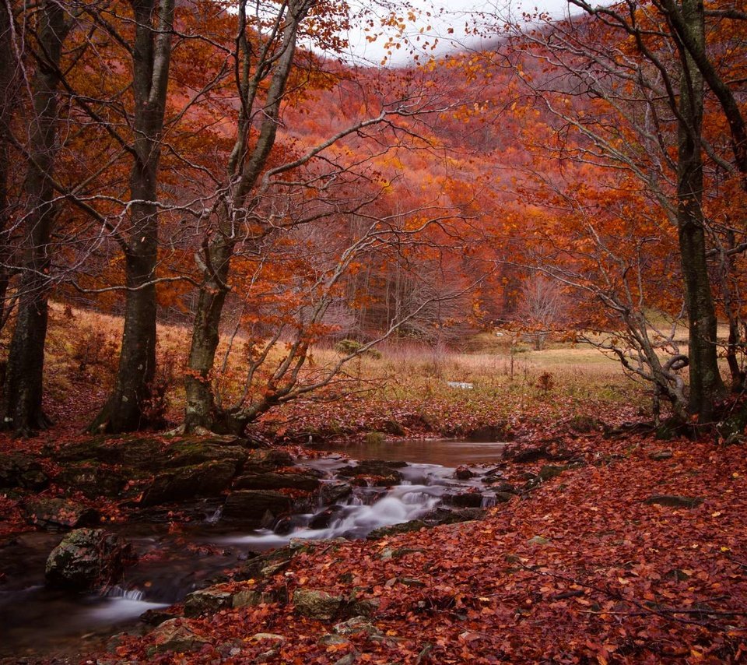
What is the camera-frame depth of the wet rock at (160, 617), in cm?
522.7
